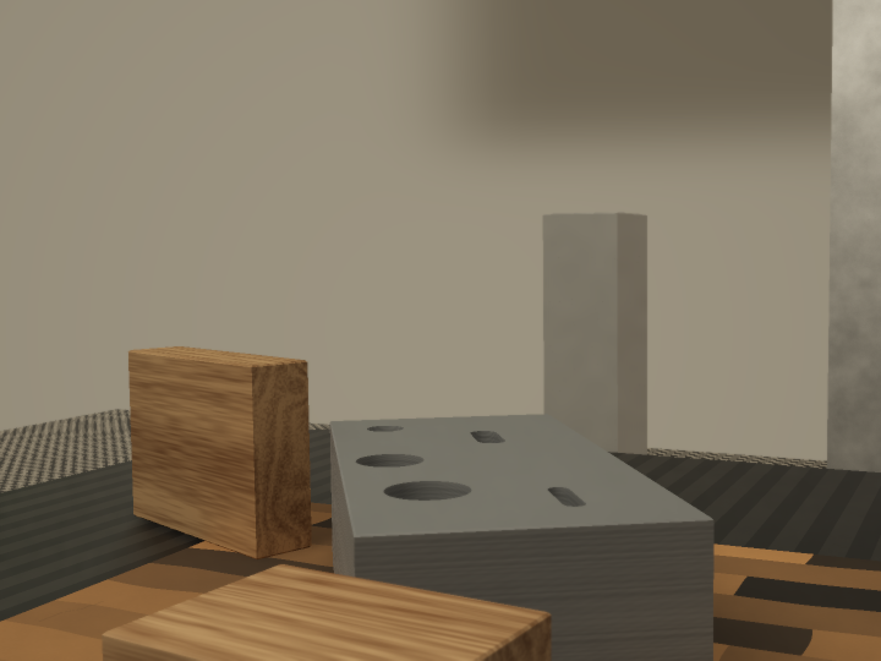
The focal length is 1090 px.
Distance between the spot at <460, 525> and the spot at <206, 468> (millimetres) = 217 mm
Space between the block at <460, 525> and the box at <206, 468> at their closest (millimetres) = 23 mm
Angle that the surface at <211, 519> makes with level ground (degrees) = 90 deg
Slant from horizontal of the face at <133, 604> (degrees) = 0 deg
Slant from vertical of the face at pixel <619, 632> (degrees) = 0 deg
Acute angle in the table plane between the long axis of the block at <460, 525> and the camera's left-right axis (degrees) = 82 deg
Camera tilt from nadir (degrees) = 86 deg
